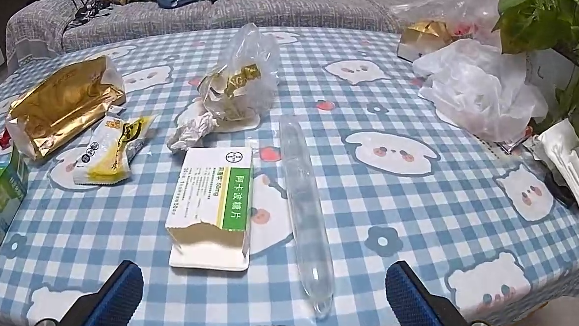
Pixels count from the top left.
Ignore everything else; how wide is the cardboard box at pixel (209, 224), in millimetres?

62mm.

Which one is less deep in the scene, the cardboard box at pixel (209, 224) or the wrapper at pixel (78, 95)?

The cardboard box.

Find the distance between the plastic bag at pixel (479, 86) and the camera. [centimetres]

34.0cm.

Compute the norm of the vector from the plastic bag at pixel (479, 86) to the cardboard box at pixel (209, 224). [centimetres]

40.3cm.

